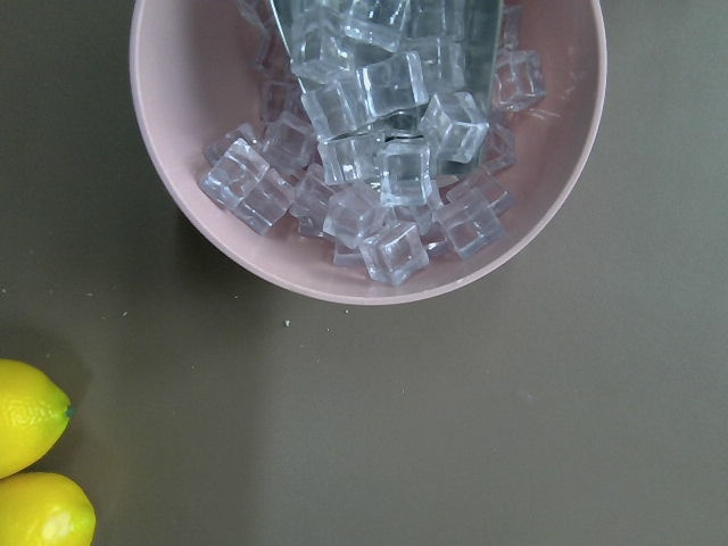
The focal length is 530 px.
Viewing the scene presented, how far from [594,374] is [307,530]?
0.209 meters

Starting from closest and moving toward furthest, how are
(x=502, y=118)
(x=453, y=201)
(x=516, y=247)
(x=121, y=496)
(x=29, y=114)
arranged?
(x=516, y=247) → (x=453, y=201) → (x=502, y=118) → (x=29, y=114) → (x=121, y=496)

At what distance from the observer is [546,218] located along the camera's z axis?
23.1 cm

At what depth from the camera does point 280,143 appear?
26.2 centimetres

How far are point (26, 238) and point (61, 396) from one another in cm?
9.8

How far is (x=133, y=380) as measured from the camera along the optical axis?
32.6 cm

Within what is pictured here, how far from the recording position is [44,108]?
1.019ft

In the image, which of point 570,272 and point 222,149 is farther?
point 570,272

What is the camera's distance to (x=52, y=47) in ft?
1.010

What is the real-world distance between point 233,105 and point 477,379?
0.716ft

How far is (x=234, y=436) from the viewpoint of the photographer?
1.087 ft

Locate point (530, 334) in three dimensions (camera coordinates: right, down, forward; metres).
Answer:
(0.104, 0.040, 0.332)

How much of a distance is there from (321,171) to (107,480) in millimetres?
240

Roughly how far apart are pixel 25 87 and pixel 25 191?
6.1 cm

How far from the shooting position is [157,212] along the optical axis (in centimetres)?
31.8

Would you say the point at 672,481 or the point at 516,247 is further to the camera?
the point at 672,481

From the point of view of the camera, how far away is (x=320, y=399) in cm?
33.1

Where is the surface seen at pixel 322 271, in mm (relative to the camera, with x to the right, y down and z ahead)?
(-22, 0, 263)

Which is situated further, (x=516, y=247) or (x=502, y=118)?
(x=502, y=118)

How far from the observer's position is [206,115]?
0.265 meters

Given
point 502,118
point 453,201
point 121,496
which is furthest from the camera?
point 121,496

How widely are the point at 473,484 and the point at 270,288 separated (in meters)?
0.181

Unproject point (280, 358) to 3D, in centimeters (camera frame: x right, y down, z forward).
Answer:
(-5.3, 5.5, 32.8)
